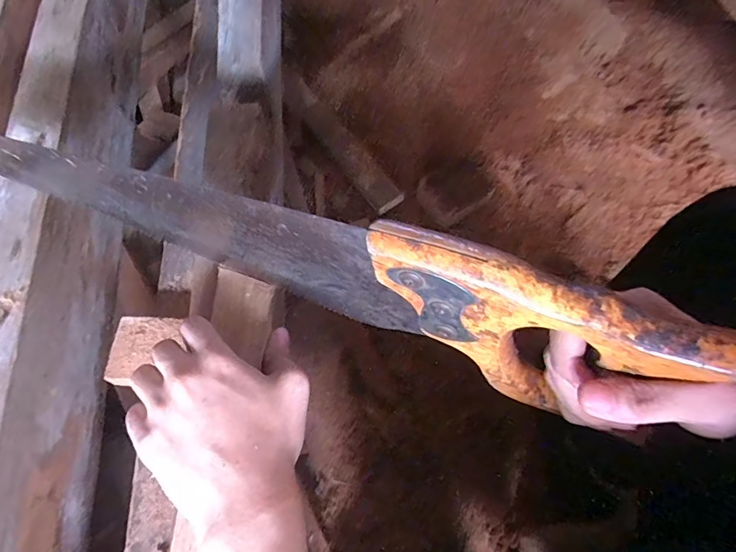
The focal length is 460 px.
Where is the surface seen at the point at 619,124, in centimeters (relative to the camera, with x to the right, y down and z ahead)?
(50.9, -30.8, 96.4)

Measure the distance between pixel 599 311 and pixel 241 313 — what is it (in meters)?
0.22

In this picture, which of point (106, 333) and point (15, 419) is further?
point (106, 333)

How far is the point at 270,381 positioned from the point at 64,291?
254mm

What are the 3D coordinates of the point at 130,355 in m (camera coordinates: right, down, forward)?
(-0.208, 0.070, 0.387)

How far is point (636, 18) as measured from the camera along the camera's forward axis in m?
1.15

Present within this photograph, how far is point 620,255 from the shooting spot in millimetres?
834

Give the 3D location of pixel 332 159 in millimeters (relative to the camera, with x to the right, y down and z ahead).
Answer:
(-71, -224, 879)

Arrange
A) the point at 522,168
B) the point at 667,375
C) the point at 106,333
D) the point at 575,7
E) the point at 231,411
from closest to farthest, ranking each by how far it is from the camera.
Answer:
the point at 667,375 < the point at 231,411 < the point at 106,333 < the point at 522,168 < the point at 575,7

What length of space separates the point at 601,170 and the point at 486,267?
0.84 m

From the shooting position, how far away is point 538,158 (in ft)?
3.06

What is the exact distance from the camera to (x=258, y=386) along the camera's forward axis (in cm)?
25.6

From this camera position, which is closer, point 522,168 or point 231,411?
point 231,411

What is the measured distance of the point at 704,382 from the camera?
0.21 m

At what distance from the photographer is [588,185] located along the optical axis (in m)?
0.90

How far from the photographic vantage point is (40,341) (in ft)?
1.14

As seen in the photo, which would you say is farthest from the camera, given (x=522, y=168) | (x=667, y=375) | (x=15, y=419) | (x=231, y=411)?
(x=522, y=168)

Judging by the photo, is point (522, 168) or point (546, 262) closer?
point (546, 262)

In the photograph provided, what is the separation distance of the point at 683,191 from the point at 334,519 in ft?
2.79

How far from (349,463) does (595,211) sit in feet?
2.10

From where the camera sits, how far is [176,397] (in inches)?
9.61

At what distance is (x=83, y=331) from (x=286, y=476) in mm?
296

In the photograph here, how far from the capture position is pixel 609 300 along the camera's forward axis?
20.8 cm
